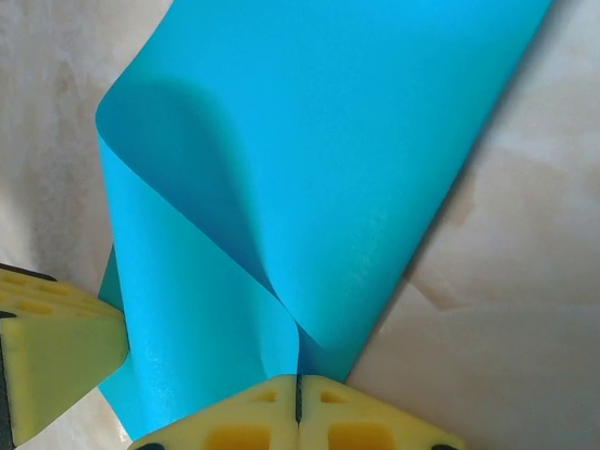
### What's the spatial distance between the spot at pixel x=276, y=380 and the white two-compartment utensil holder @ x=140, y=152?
Not in the image

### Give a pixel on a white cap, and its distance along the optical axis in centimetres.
No white cap in view

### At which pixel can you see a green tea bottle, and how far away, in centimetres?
Green tea bottle not visible

